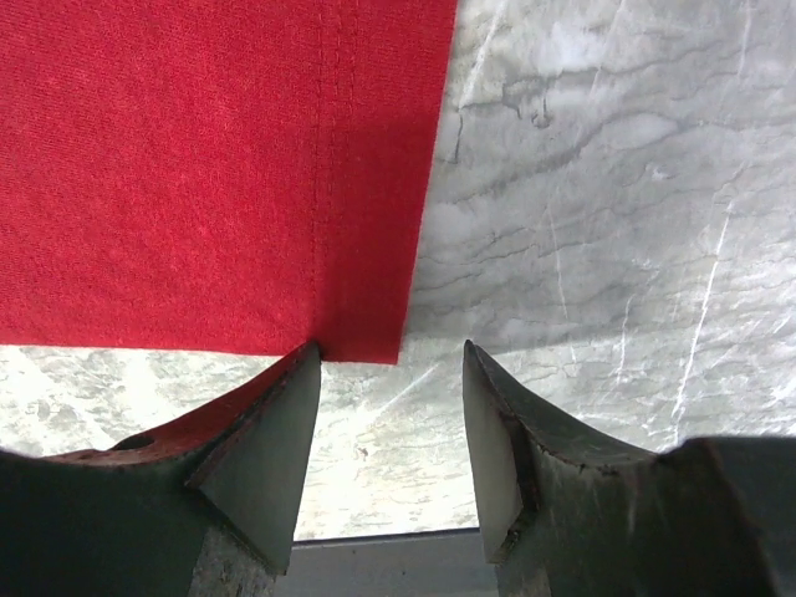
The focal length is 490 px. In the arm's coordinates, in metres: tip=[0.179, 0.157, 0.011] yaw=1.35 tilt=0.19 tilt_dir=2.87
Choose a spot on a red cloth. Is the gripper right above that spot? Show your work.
Red cloth: at (217, 162)
Where the gripper would land: (390, 350)
Offset right in the image ≈ -0.039 m
Offset up in the image ≈ 0.062 m
Image right, in the arm's axes = (cos(yaw), sin(yaw)) = (cos(1.35), sin(1.35)) = (0.219, 0.976)
Image up, in the arm's axes = (-sin(yaw), cos(yaw)) = (-0.976, 0.219)
Move = offset right * image right + offset up * image up = -0.039 * (0.219, 0.976) + 0.062 * (-0.976, 0.219) = (-0.069, -0.024) m
New position = tip + move = (0.179, 0.157) + (-0.069, -0.024) = (0.110, 0.133) m
Length of the move = sqrt((-0.069)^2 + (-0.024)^2) = 0.073 m
Lined up (within 0.02 m)? 0.073 >= 0.02, so no
